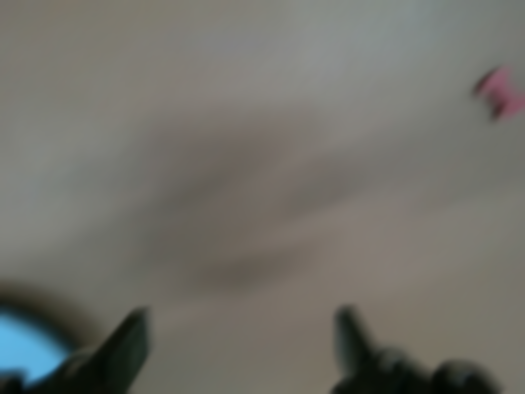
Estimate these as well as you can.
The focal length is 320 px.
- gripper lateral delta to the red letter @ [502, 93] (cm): right by 18
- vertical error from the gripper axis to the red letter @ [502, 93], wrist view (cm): up by 13
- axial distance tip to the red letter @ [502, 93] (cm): 7
